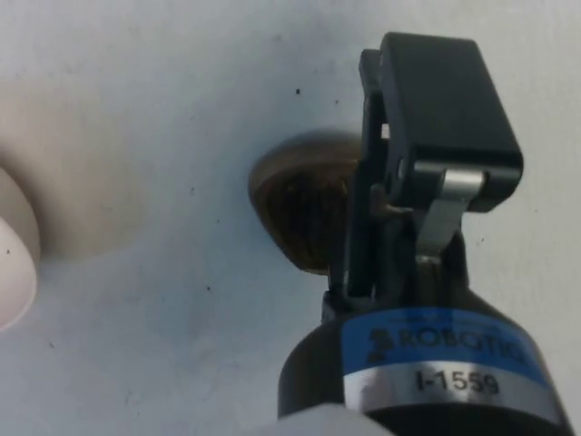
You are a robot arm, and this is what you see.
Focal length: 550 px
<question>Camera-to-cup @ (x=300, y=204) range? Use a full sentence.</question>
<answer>Looking through the camera, the cup @ (x=300, y=204) is about 30.9 centimetres away.</answer>
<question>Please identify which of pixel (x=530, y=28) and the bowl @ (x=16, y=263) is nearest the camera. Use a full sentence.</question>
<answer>Comparing how far pixel (x=530, y=28) and the bowl @ (x=16, y=263) are from the camera, the nearer is pixel (x=530, y=28).</answer>
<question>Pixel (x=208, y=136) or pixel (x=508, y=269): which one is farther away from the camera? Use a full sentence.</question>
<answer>From the camera's viewpoint, the farther of pixel (x=208, y=136) and pixel (x=508, y=269) is pixel (x=508, y=269).</answer>
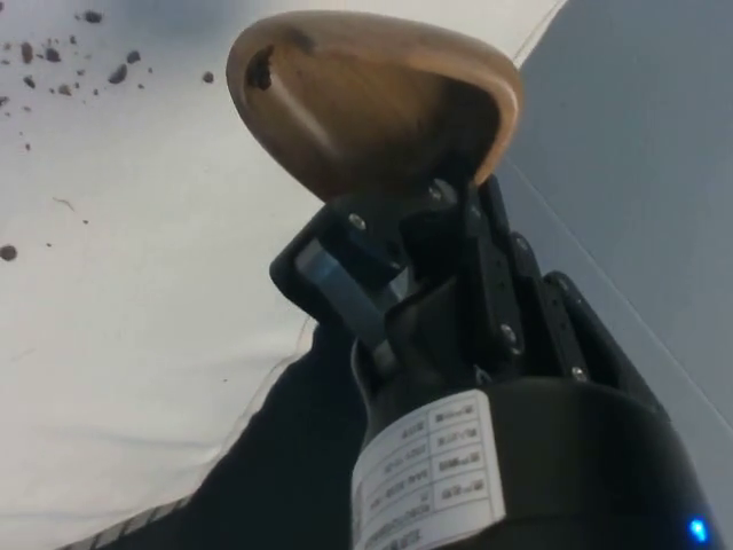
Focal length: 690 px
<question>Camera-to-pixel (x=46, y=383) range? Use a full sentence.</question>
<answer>Looking through the camera, pixel (x=46, y=383) is about 45.0 centimetres away.</answer>
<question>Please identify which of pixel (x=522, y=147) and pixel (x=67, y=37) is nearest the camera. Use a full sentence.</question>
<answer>Comparing how far pixel (x=522, y=147) and pixel (x=67, y=37) are from the camera, the nearer is pixel (x=67, y=37).</answer>
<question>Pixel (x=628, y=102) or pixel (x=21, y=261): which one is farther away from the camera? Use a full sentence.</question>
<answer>From the camera's viewpoint, the farther of pixel (x=628, y=102) and pixel (x=21, y=261) is pixel (x=628, y=102).</answer>
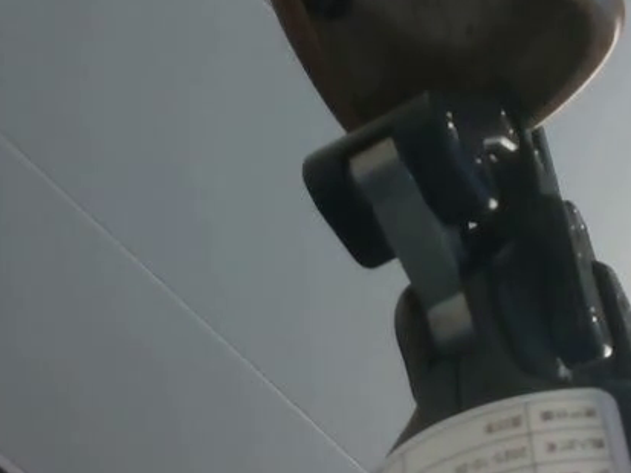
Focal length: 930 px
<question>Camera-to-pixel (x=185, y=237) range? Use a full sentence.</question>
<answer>Looking through the camera, pixel (x=185, y=237) is about 142.8 centimetres away.</answer>
